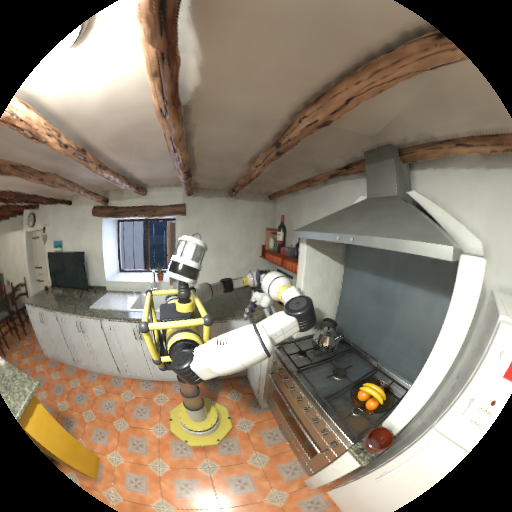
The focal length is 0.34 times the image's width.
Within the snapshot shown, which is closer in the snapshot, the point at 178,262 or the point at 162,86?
the point at 162,86

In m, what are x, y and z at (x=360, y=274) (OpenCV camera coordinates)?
(0.745, 0.132, 1.091)

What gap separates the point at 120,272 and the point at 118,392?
1767 millimetres

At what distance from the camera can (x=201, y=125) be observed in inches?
25.75

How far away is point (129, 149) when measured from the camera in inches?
29.61

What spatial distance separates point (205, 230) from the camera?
2.10m

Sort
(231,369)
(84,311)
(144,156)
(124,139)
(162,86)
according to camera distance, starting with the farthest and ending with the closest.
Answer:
(84,311), (144,156), (124,139), (231,369), (162,86)

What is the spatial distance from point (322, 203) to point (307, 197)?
0.27 metres

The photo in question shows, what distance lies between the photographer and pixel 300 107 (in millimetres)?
503

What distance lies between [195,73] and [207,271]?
2076mm

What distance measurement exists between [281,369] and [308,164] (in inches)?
57.21

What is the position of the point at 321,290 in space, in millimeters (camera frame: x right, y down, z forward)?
(483, 254, 1212)

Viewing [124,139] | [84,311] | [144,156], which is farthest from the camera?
[84,311]

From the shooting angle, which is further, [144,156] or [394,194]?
[144,156]

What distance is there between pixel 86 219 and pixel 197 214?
160.9 centimetres

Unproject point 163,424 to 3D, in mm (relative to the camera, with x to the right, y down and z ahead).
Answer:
(-846, 1542, 900)

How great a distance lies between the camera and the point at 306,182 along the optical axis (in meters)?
1.51

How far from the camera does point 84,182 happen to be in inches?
42.00

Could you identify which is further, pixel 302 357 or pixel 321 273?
pixel 321 273

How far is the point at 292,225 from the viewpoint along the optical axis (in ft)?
6.72

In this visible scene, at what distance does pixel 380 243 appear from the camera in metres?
0.49

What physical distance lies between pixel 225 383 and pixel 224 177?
2228mm

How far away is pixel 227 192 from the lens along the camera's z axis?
2141 millimetres
